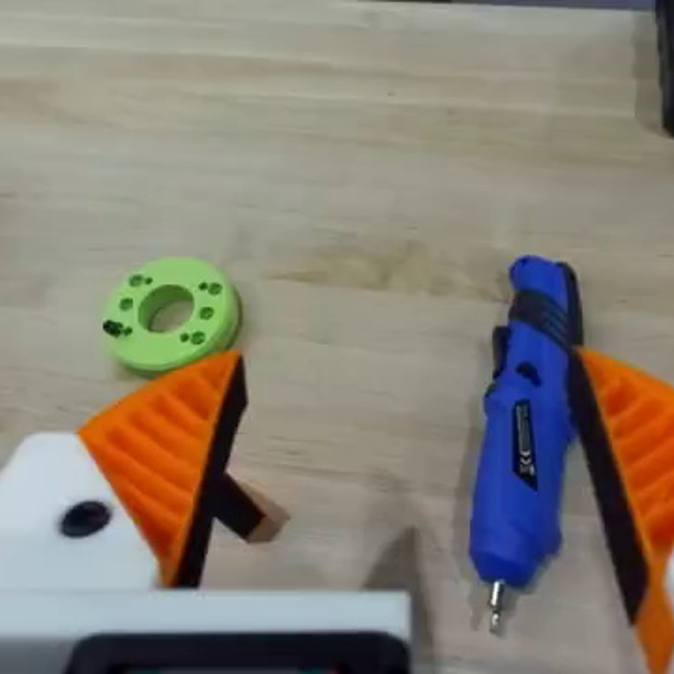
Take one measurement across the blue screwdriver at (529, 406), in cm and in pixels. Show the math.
Actual size ≈ 19.8 cm
Opposite edges: (510, 586), (546, 260)
Apparent size = √((546 − 510)² + (586 − 260)²) = 328 px
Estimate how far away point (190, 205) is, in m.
0.53
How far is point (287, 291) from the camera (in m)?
0.48
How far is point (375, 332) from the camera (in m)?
0.46
